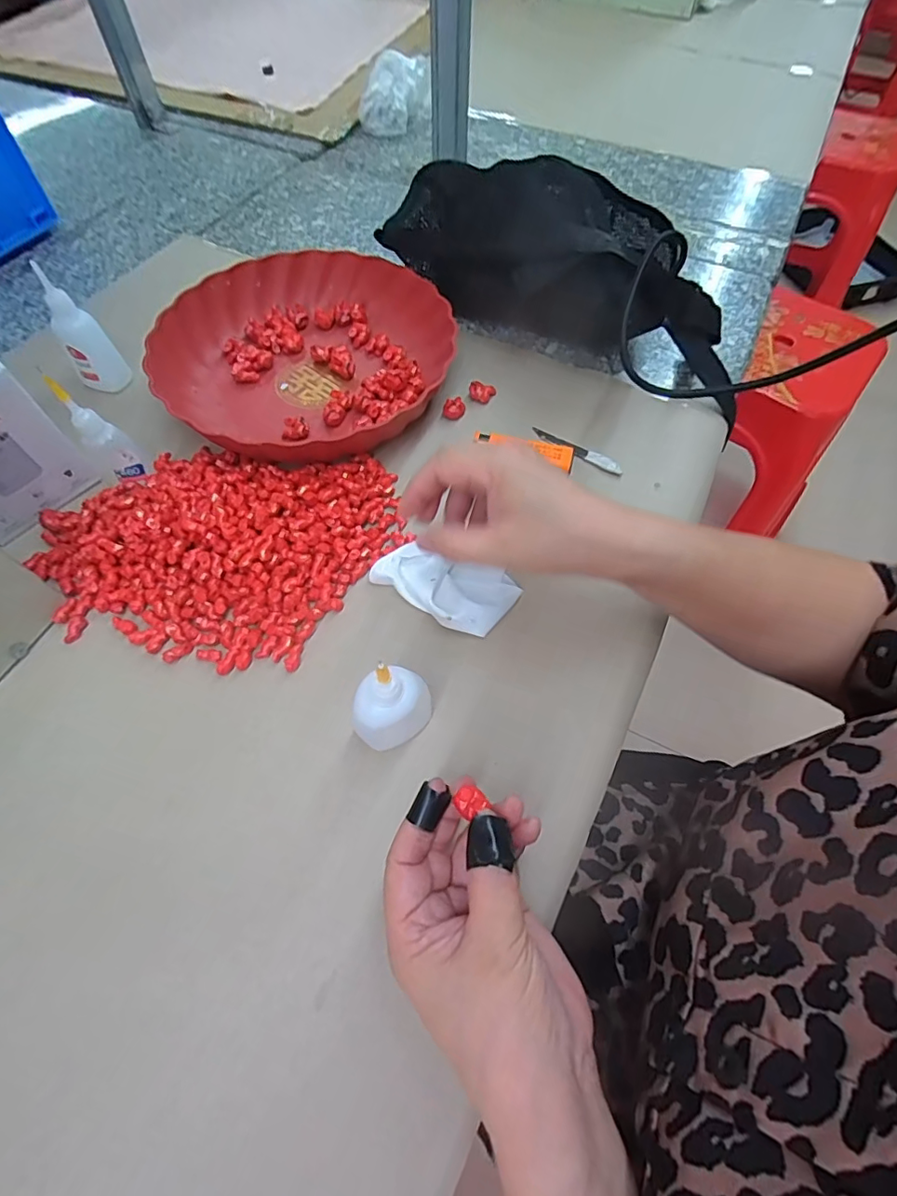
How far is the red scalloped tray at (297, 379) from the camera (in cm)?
45.1
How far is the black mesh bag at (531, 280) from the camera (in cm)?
45.1
